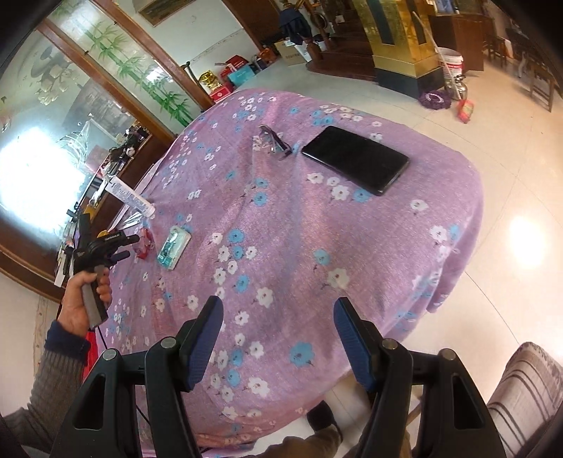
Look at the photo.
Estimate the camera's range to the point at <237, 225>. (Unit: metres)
about 0.327 m

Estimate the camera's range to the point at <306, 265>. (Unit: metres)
about 0.239 m

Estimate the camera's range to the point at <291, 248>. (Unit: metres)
about 0.263 m

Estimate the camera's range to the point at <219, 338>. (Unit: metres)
about 0.261 m

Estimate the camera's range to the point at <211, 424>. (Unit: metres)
about 0.198 m

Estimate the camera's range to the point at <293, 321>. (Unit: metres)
about 0.217 m

